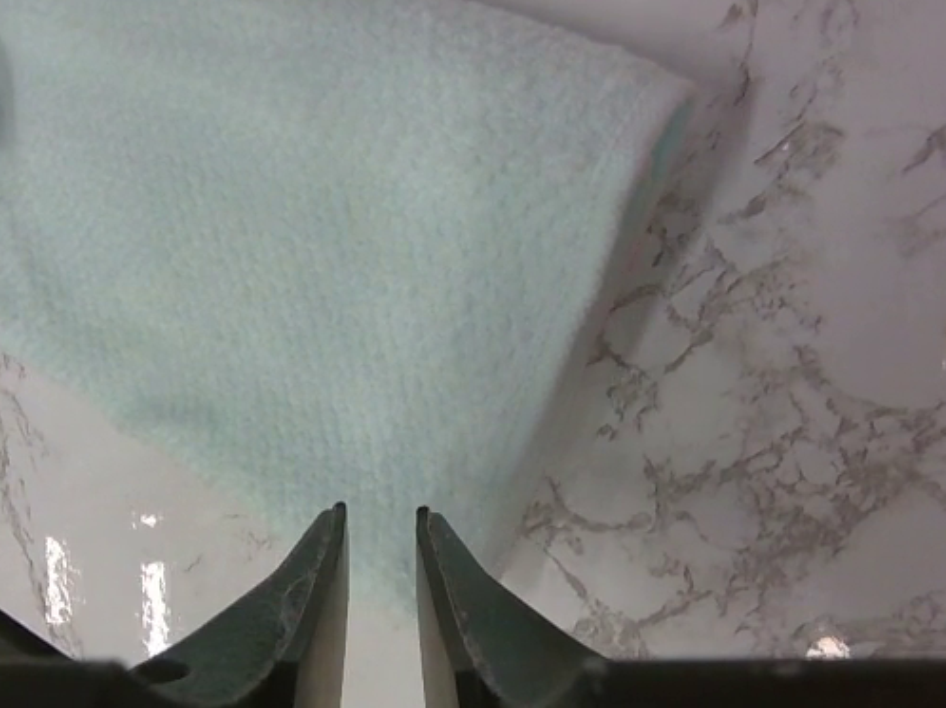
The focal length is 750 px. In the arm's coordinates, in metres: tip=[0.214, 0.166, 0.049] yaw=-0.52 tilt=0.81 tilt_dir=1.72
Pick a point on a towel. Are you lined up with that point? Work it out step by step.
Towel: at (261, 253)
Going straight down, the gripper lands at: (452, 485)
Error right in the picture ≈ -0.054 m
Error up in the picture ≈ 0.051 m
Picture right, in the arm's axes = (cos(yaw), sin(yaw)) = (cos(-0.52), sin(-0.52)) = (0.868, -0.497)
Picture up, in the arm's axes = (-sin(yaw), cos(yaw)) = (0.497, 0.868)
Move = error right * picture right + error up * picture up = -0.054 * (0.868, -0.497) + 0.051 * (0.497, 0.868) = (-0.022, 0.071) m
New position = tip + move = (0.214, 0.166) + (-0.022, 0.071) = (0.192, 0.237) m
Distance to move = sqrt((-0.022)^2 + 0.071^2) = 0.074 m
Lined up (within 0.02 m)? 0.074 >= 0.02, so no
